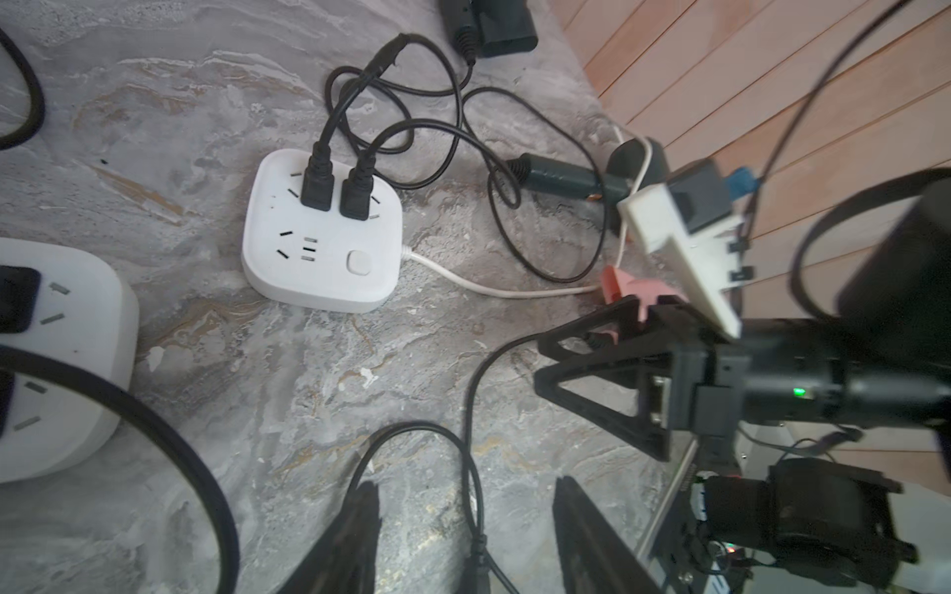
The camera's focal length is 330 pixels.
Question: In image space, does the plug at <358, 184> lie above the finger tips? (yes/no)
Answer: Yes.

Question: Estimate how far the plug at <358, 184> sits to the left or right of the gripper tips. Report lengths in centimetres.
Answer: It comes to 6.9cm left.

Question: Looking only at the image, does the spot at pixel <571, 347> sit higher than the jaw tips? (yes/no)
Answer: Yes.

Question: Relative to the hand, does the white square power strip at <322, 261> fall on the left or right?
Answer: left

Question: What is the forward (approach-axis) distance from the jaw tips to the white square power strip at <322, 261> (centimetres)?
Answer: Approximately 13.9cm.

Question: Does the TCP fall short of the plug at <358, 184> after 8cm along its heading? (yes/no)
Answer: Yes

